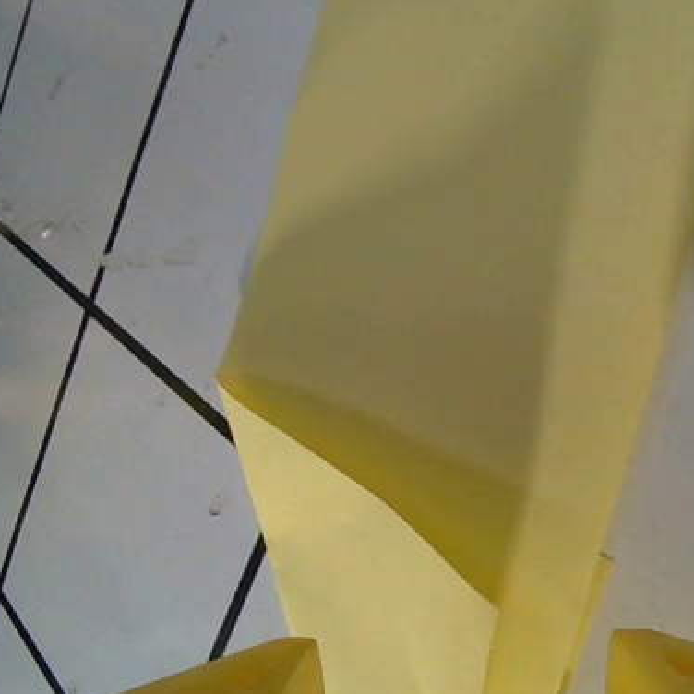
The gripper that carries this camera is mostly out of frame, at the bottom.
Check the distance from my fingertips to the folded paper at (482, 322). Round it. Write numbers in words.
Six centimetres.
